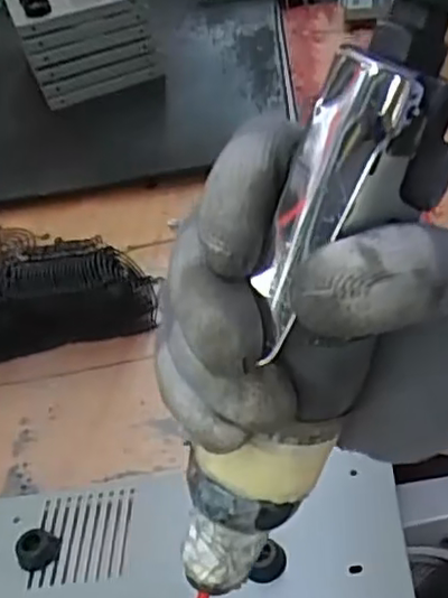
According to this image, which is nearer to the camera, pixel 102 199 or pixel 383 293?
pixel 383 293

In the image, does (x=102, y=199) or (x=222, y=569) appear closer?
(x=222, y=569)

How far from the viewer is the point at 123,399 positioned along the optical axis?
554mm

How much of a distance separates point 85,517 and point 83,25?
1.915 ft

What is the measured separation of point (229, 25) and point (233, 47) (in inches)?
2.54

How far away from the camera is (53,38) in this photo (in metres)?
0.835

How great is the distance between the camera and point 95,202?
742mm

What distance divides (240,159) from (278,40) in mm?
825

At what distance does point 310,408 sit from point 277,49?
2.663 feet

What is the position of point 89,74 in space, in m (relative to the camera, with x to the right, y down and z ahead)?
(-0.154, -0.265, 0.882)

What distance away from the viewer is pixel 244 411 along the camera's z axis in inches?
7.04

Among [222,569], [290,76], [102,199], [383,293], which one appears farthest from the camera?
[290,76]

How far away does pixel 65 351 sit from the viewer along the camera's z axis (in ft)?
1.977

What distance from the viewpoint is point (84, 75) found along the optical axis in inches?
34.69

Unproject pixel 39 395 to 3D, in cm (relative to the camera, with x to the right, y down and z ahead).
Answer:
(-13.8, 7.5, 57.1)

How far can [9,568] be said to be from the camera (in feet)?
1.453

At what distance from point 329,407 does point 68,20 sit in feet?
2.432

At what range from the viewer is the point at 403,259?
16.1 centimetres

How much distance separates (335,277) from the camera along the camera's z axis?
0.512 ft

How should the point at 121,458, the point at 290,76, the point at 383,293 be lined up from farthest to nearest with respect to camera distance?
the point at 290,76, the point at 121,458, the point at 383,293

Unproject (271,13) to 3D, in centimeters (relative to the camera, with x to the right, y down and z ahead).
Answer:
(7.0, -39.4, 99.5)
